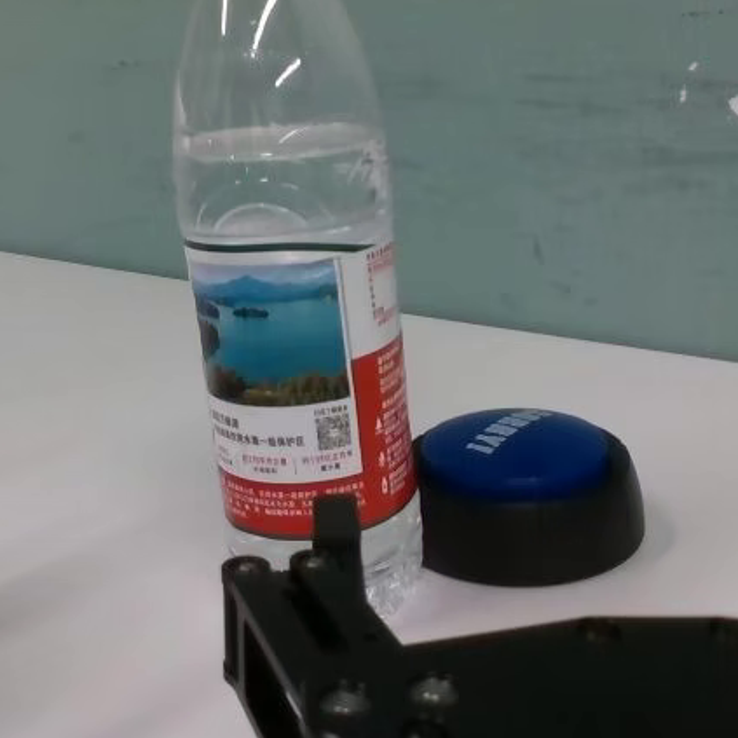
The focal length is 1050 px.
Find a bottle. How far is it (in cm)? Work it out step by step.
Position in the image: (281, 164)
Endpoints: (193, 280), (392, 262)
Size in the image = sqrt((392 - 193)^2 + (280 - 262)^2) = 200 px
True size ≈ 5.8 cm
Distance from the camera = focal length * true size / size in the image = 1050 * 5.8 / 200 = 30.4 cm
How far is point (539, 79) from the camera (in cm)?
55.6
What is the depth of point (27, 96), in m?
0.88
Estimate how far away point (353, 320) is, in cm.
29.9
